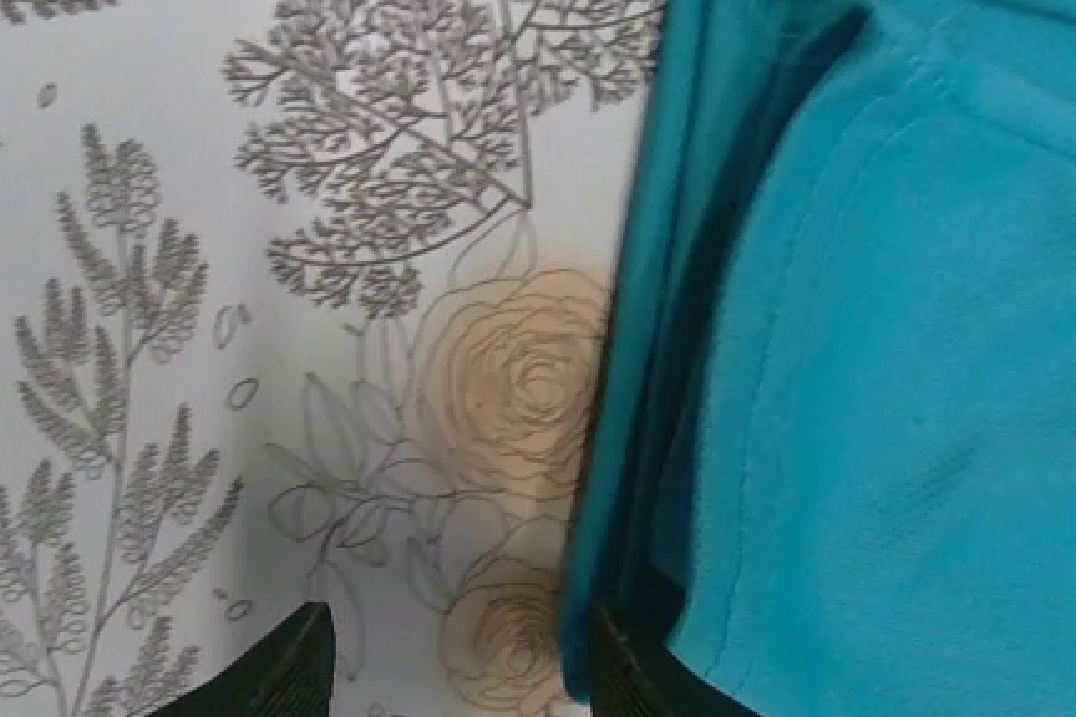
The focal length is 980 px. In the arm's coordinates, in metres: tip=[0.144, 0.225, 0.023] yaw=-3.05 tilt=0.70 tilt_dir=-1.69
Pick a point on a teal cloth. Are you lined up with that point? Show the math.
Teal cloth: at (940, 489)
Spot straight below the gripper: (445, 601)
Offset right in the picture ≈ 0.082 m
Offset up in the picture ≈ 0.019 m
Picture right, in the arm's axes = (cos(yaw), sin(yaw)) = (cos(-3.05), sin(-3.05)) = (-0.996, -0.091)
Picture up, in the arm's axes = (-sin(yaw), cos(yaw)) = (0.091, -0.996)
Move = offset right × picture right + offset up × picture up = 0.082 × (-0.996, -0.091) + 0.019 × (0.091, -0.996) = (-0.080, -0.026) m
Target = tip + move = (0.144, 0.225) + (-0.080, -0.026) = (0.064, 0.199) m
Length of the move = √((-0.080)² + (-0.026)²) = 0.084 m
Lined up (within 0.02 m)? 0.084 ≥ 0.02, so no
